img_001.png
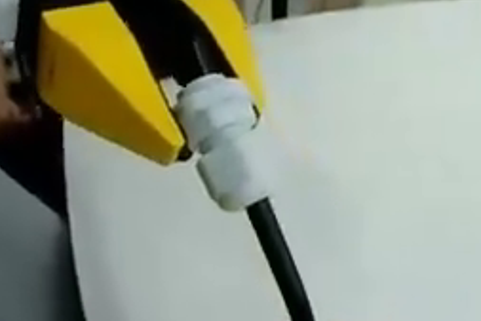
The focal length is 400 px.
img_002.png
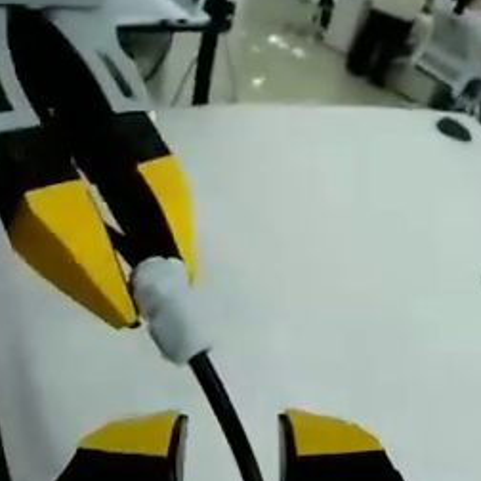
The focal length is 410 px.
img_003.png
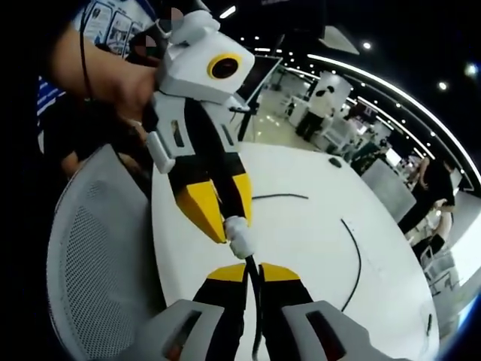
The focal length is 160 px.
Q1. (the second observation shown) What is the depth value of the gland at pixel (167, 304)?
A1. 0.113 m.

